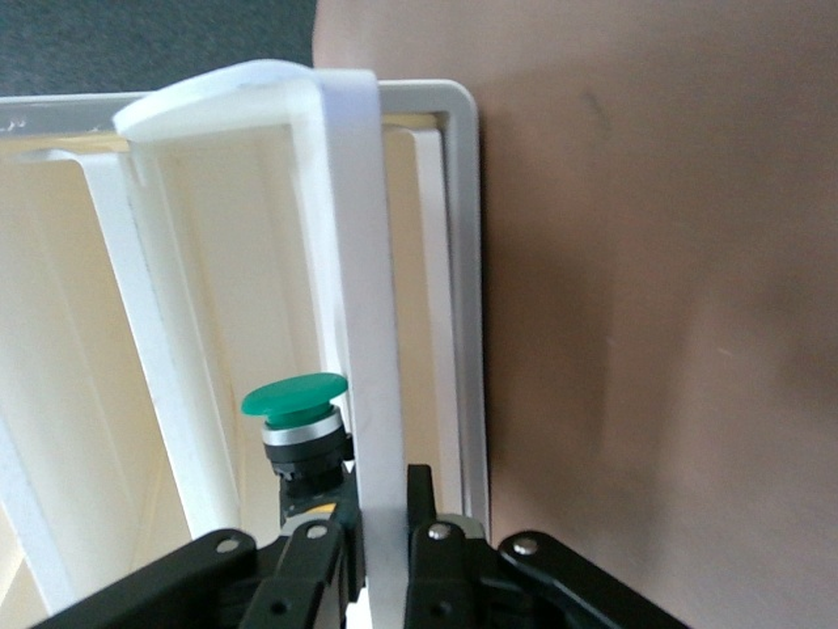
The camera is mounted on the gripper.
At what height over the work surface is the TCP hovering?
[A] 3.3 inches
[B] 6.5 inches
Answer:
[A]
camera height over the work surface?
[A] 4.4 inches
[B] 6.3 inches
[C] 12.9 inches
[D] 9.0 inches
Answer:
[A]
